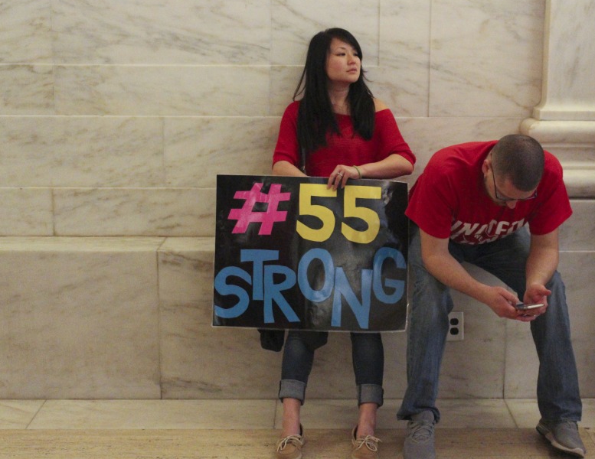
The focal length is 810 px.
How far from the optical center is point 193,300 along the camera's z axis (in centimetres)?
312

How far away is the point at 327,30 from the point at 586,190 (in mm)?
1162

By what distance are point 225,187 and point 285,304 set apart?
47cm

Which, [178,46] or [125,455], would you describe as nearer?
[125,455]

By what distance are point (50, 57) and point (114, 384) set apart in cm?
133

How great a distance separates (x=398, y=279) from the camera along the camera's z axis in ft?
9.39

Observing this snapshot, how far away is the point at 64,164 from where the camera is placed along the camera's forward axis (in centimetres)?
331

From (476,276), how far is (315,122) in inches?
33.3

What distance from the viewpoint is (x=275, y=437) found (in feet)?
9.39

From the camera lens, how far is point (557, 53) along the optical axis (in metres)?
3.15

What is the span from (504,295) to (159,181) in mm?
1493

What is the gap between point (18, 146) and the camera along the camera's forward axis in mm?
3301

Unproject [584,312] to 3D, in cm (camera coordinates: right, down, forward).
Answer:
(111, 32, 314)

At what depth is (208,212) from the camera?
334 centimetres

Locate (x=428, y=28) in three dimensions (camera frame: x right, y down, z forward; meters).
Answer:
(0.52, -0.80, 3.21)

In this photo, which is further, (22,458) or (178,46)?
(178,46)

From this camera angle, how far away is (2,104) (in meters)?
3.28

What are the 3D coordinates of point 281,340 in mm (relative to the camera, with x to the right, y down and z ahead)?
(-58, 404, 2940)

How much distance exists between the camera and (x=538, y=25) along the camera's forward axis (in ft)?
10.5

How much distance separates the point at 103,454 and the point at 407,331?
121cm

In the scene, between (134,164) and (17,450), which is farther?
(134,164)
